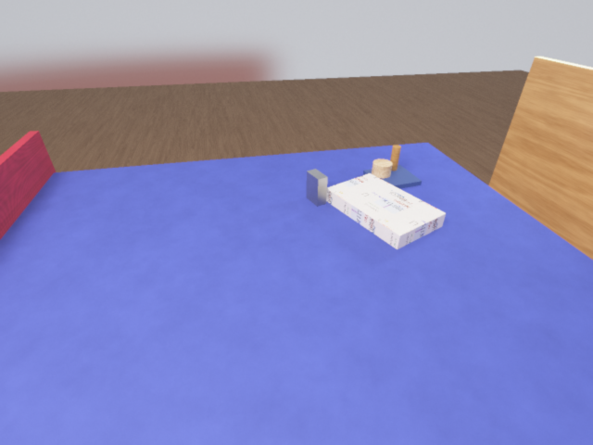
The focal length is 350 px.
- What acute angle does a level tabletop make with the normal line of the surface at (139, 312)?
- 90°
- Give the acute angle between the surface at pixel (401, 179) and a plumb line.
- 89°
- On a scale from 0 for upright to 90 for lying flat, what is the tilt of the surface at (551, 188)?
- 0°
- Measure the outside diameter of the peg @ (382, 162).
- 5 centimetres
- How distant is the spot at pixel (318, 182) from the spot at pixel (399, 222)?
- 19 centimetres
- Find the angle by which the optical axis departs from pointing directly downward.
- 56°
